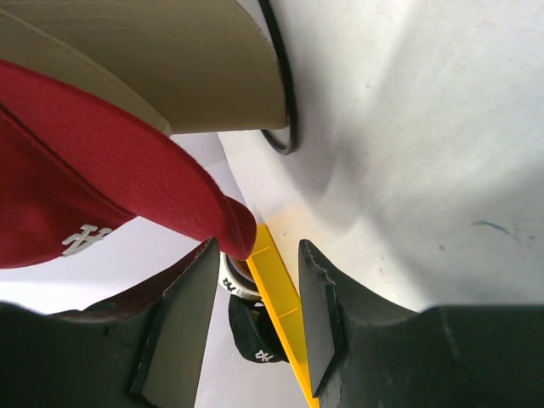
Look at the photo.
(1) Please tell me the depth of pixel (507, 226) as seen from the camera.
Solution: 3.1 in
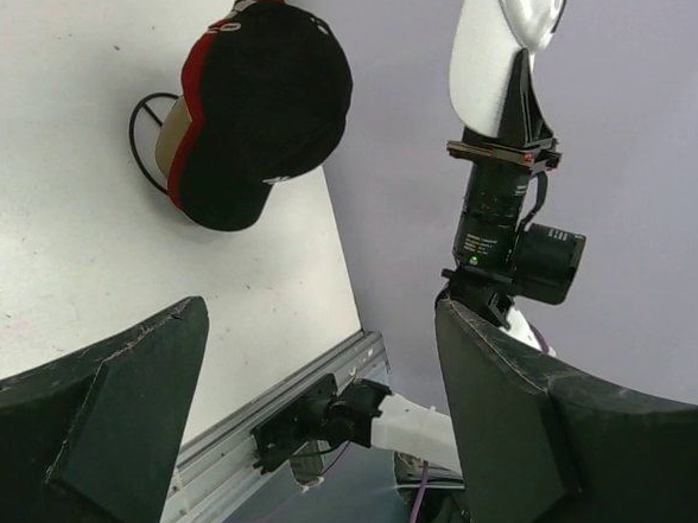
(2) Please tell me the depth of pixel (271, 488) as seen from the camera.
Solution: 26.0 in
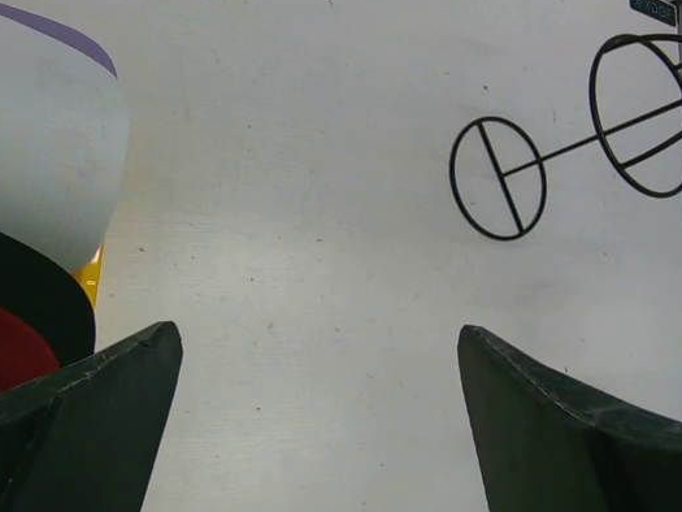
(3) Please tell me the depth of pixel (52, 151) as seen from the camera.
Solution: 11.7 in
